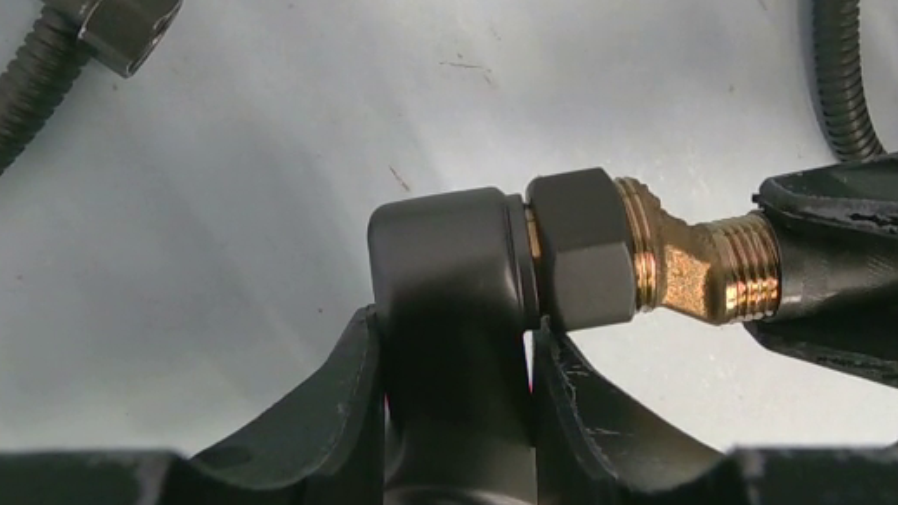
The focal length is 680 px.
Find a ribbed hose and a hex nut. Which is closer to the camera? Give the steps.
Ribbed hose: at (9, 118), depth ≈ 16.2 cm
Hex nut: at (586, 268), depth ≈ 11.3 cm
Compare the depths: 11.3 < 16.2
Closer: hex nut
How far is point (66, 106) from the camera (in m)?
0.176
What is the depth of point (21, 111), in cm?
16.3
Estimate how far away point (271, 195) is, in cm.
19.8
